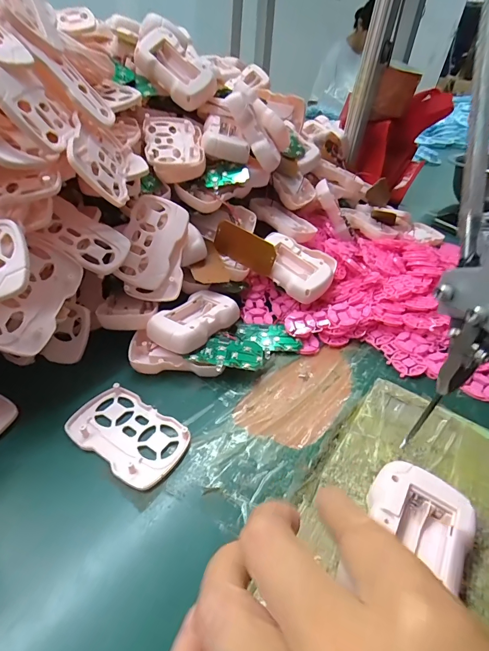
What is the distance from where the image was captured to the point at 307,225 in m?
0.449

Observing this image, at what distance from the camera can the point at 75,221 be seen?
0.982 feet

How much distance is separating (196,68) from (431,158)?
1.000 m

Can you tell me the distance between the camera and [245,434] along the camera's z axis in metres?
0.271

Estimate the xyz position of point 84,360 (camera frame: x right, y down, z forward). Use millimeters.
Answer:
(-144, 31, 312)

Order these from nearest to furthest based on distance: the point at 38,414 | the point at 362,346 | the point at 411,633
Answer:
the point at 411,633, the point at 38,414, the point at 362,346

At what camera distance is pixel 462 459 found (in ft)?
0.793

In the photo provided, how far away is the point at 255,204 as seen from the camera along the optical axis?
43.3 cm

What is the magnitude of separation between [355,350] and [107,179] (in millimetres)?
278

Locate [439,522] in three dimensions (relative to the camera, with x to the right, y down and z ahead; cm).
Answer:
(11.1, 11.2, 19.8)

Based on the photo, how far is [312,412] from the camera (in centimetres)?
29.4

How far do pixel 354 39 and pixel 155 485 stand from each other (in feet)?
5.801

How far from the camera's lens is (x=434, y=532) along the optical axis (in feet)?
0.642

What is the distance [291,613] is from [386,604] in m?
0.026

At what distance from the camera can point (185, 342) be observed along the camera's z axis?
11.83 inches

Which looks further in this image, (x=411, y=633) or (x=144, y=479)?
(x=144, y=479)

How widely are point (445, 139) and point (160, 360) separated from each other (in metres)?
1.345

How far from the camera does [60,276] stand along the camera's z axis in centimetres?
26.8

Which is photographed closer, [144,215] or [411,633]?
[411,633]

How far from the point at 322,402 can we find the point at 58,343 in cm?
24.0

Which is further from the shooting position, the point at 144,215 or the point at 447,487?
the point at 144,215

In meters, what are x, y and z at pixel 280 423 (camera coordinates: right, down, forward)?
(0.029, 0.080, 0.282)

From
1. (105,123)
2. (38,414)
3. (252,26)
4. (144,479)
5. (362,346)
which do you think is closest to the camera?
(144,479)
